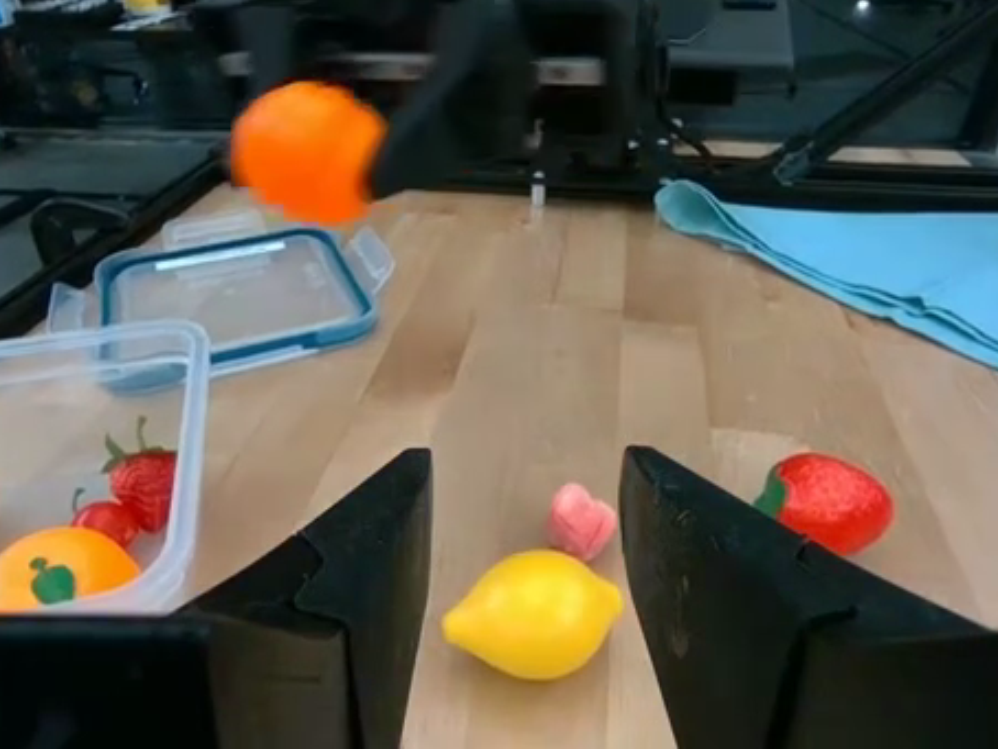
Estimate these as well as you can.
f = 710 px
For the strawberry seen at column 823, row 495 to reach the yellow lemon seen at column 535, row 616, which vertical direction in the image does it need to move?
down
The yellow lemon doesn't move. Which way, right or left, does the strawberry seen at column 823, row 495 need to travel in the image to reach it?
left
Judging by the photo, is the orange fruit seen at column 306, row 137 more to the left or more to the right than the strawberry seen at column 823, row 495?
left
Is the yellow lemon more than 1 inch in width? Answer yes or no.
yes
